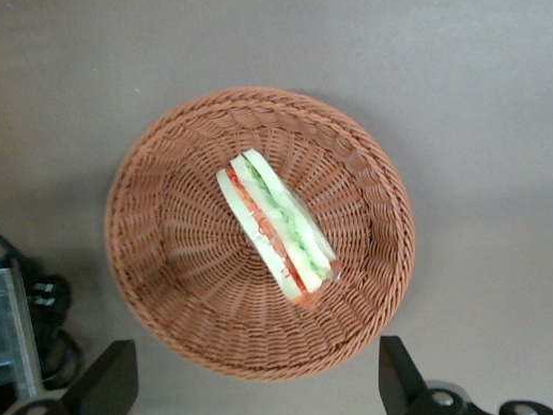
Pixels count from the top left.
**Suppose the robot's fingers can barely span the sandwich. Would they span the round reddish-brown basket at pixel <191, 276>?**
No

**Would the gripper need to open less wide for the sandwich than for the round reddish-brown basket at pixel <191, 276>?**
Yes

